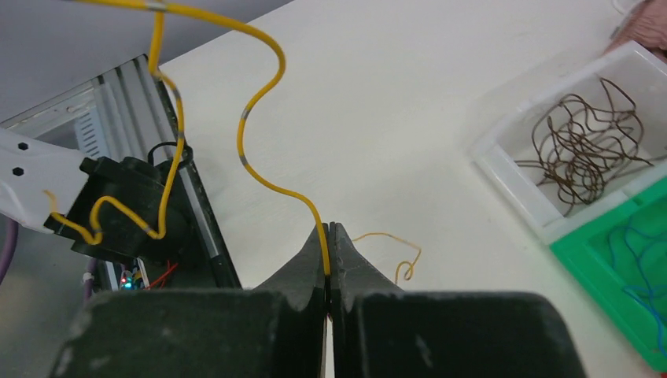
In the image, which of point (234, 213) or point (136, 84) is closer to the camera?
point (234, 213)

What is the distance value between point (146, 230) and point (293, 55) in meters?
0.320

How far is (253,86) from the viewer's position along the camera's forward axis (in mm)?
477

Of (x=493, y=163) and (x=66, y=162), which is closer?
(x=66, y=162)

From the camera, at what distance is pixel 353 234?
37.6 cm

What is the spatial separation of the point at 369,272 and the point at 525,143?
1.141ft

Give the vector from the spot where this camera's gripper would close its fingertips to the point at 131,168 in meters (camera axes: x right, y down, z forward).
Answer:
(-0.166, -0.035, 0.133)

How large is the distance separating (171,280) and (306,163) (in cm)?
20.2

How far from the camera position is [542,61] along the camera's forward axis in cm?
43.1

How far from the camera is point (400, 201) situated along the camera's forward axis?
383mm

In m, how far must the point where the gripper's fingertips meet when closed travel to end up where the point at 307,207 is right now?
0.248

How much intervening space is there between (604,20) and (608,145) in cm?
20.3

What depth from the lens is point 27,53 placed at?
462mm

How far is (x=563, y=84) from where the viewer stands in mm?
327

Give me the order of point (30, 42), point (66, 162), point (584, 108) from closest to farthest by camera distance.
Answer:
point (66, 162), point (584, 108), point (30, 42)

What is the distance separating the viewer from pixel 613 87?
350mm

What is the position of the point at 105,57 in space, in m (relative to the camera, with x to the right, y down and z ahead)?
(-0.345, -0.202, 0.512)

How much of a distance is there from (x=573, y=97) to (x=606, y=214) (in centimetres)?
12.9

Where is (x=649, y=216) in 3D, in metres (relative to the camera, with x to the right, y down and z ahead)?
(0.319, 0.026, 0.339)

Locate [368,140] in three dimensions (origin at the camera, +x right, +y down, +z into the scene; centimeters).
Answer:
(4.5, -6.1, 41.9)

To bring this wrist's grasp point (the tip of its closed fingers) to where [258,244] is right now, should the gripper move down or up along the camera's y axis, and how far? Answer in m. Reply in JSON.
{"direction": "down", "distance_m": 0.045}

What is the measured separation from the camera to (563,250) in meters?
0.308

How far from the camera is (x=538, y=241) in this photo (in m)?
0.347

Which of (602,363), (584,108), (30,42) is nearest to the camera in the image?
(602,363)

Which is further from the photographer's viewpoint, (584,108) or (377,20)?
(377,20)

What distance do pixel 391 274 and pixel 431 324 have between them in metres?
0.335

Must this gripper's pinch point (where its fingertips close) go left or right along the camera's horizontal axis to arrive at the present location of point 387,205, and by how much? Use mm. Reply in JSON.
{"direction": "right", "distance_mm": 64}
